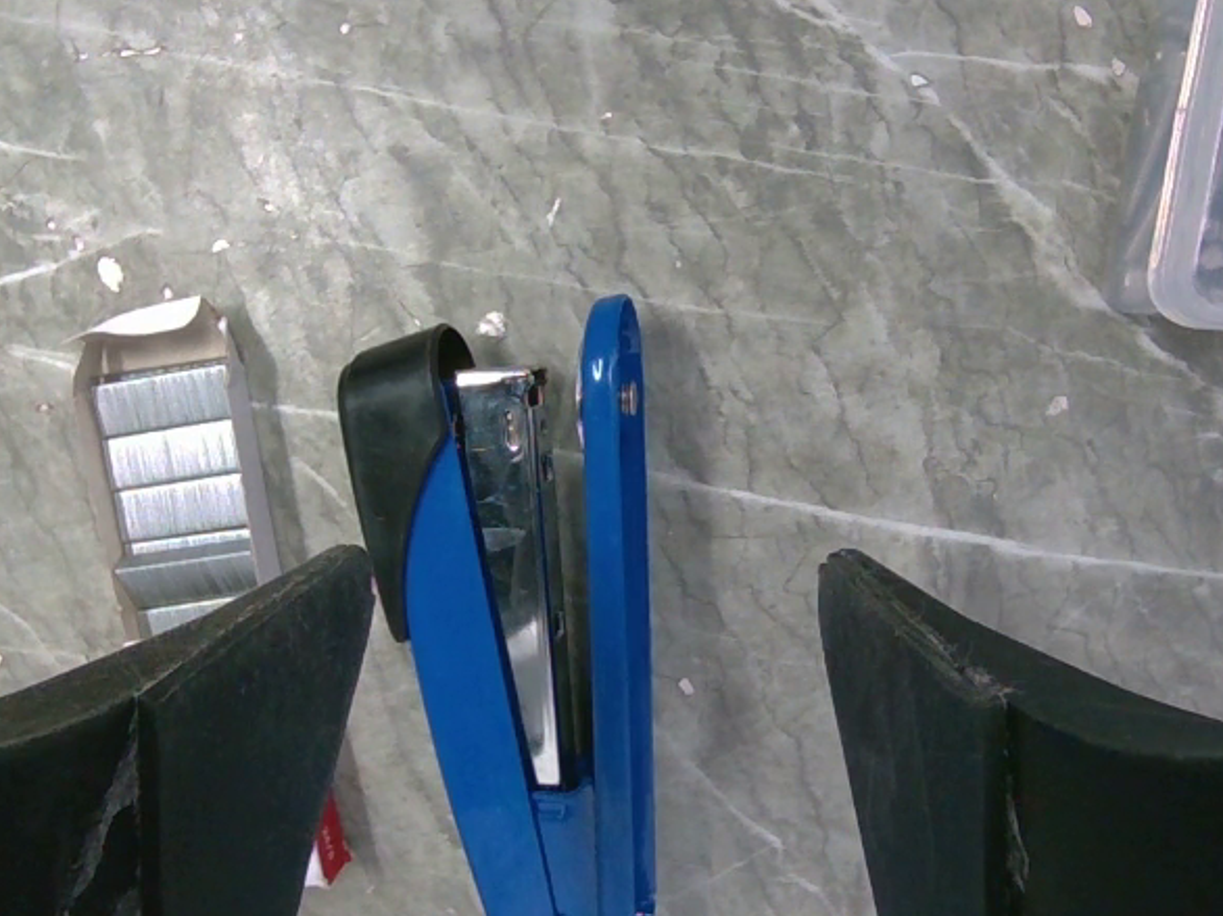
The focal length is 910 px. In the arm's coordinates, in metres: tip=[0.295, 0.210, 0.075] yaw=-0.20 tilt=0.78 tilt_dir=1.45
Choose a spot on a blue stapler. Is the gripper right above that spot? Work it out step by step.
Blue stapler: at (535, 679)
Where the gripper would land: (611, 536)
Error right in the picture ~ -0.019 m
Error up in the picture ~ -0.034 m
Picture right, in the arm's axes = (cos(yaw), sin(yaw)) = (cos(-0.20), sin(-0.20)) = (0.980, -0.199)
Picture up, in the arm's axes = (-sin(yaw), cos(yaw)) = (0.199, 0.980)
Move = error right * picture right + error up * picture up = -0.019 * (0.980, -0.199) + (-0.034) * (0.199, 0.980) = (-0.025, -0.030) m
Goal = tip + move = (0.295, 0.210) + (-0.025, -0.030) = (0.270, 0.180) m
Distance to move = sqrt((-0.025)**2 + (-0.030)**2) = 0.039 m
Lined up (within 0.02 m)? 0.039 >= 0.02, so no
